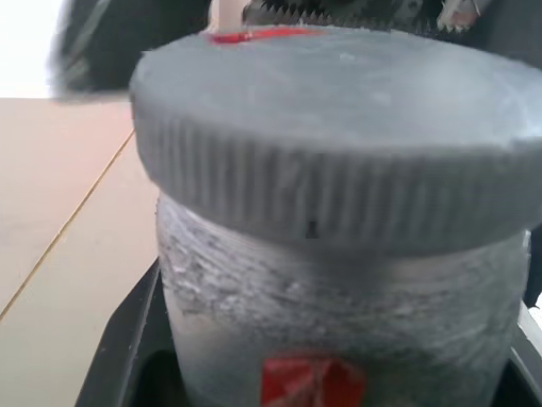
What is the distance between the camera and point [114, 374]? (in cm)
5.9

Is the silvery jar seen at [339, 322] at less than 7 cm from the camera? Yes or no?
Yes.

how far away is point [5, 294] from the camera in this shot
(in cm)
31.9

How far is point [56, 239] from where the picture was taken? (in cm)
38.4

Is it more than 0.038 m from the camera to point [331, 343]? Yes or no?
Yes.

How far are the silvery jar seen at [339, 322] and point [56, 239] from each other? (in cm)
39.1

